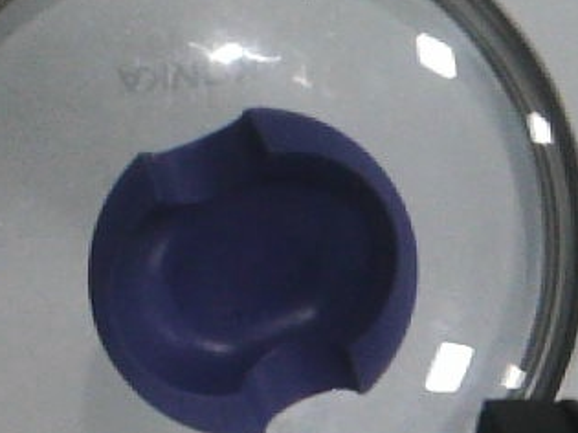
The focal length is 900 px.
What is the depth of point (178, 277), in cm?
17.2
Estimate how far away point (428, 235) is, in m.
0.224
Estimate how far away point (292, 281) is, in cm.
17.3
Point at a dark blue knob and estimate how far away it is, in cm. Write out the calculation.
Pixel: (255, 248)
Edges: (101, 339), (402, 207)
Size in the image = sqrt((402 - 101)**2 + (339 - 207)**2) = 329 px
Physical size ~ 6.2 cm
Depth = focal length * physical size / size in the image = 900 * 6.2 / 329 = 17.0 cm
